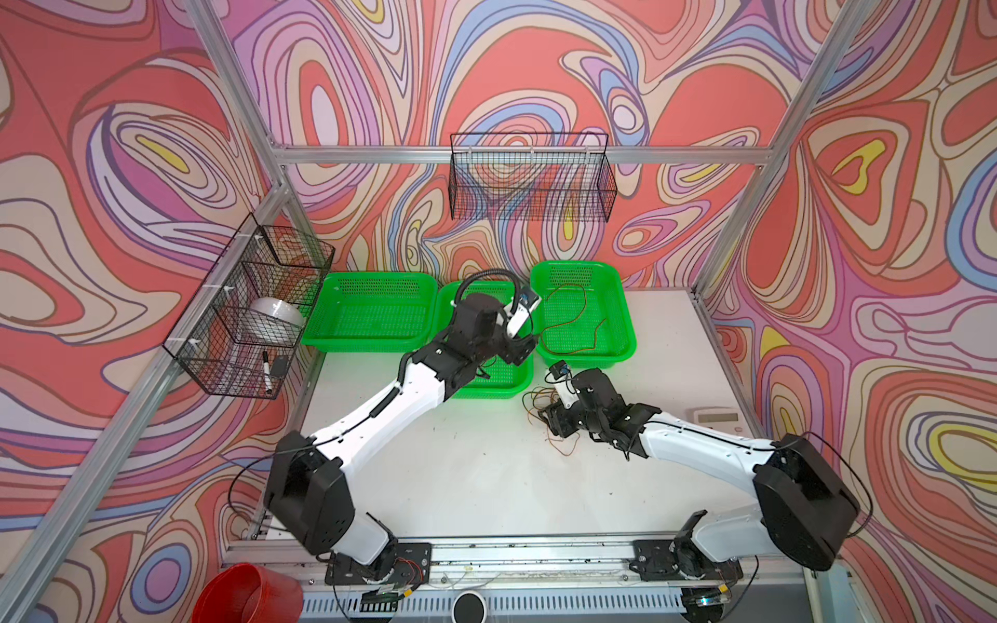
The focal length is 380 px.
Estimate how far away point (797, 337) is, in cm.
86.8
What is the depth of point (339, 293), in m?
1.170
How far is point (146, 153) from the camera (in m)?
0.603
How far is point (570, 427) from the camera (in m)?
0.782
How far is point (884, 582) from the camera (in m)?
0.675
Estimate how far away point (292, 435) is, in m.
0.443
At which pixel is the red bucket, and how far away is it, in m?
(259, 590), 0.594 m
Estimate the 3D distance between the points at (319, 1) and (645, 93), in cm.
69.2
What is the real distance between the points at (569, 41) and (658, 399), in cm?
84.9
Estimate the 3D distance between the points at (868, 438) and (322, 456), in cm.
91.7
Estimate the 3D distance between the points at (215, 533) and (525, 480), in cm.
61.5
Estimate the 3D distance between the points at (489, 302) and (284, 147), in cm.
68.6
